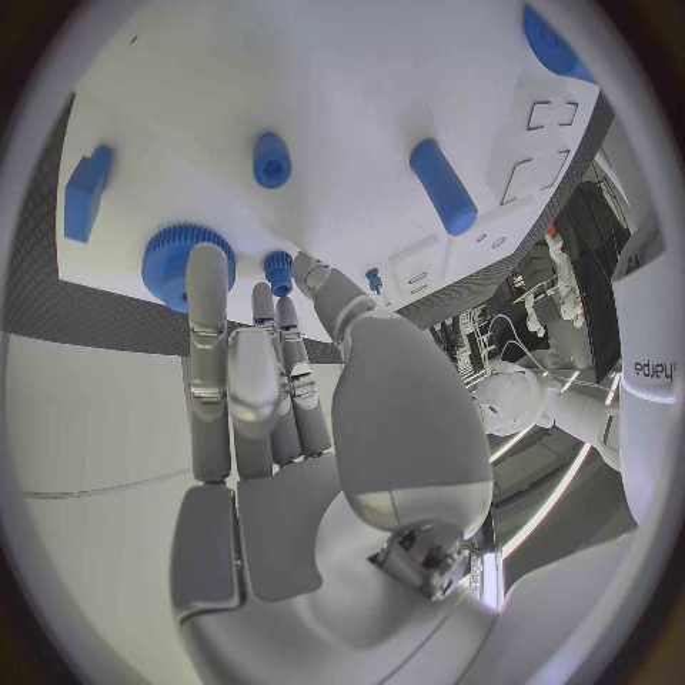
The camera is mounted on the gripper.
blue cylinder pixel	(443, 186)
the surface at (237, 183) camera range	6.8 cm
